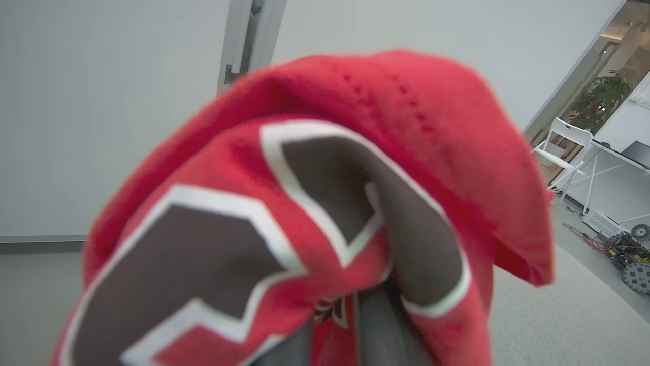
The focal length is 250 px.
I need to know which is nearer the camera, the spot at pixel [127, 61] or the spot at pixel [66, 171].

The spot at pixel [127, 61].

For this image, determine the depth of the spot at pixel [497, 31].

23.4 inches.

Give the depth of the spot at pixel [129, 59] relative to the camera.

15.0 inches.

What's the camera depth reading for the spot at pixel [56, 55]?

13.4 inches.

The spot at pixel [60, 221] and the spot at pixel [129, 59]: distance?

15.0 inches.

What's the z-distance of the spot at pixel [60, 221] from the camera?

19.4 inches.

